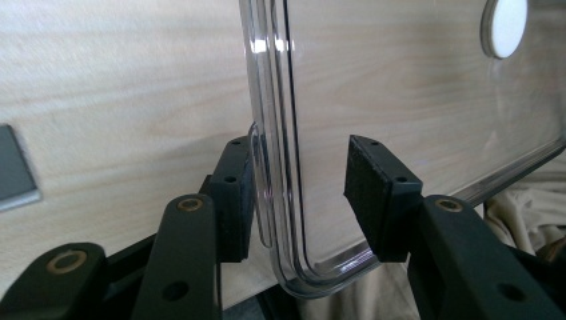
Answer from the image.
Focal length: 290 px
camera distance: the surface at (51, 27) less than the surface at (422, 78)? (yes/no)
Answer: Yes.
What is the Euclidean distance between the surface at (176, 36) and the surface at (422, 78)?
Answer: 0.15 metres.
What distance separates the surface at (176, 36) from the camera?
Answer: 0.11 metres.
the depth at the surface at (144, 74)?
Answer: 0.11 metres.
